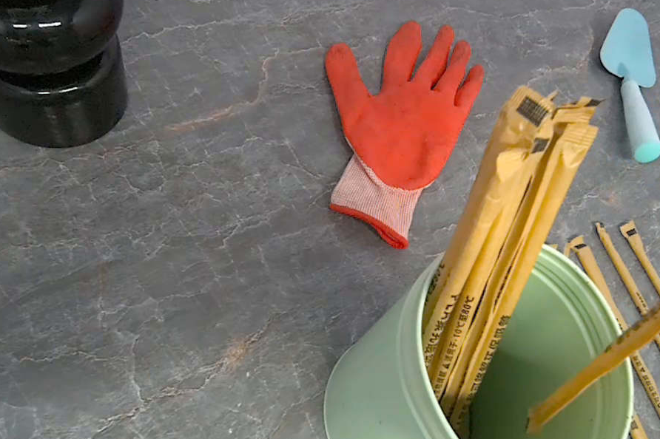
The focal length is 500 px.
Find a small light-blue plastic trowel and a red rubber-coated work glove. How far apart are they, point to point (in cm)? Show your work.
Small light-blue plastic trowel: pixel (634, 80), depth: about 54.8 cm
Red rubber-coated work glove: pixel (402, 119), depth: about 42.9 cm
Offset across the image: about 27.6 cm
Depth offset = 54.8 - 42.9 = 11.9 cm
Total distance = sqrt(offset across the image^2 + depth offset^2) = sqrt(27.6^2 + 11.9^2) = 30.1 cm
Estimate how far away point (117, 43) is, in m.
0.325
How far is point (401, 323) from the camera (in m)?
0.214
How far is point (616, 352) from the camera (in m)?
0.178
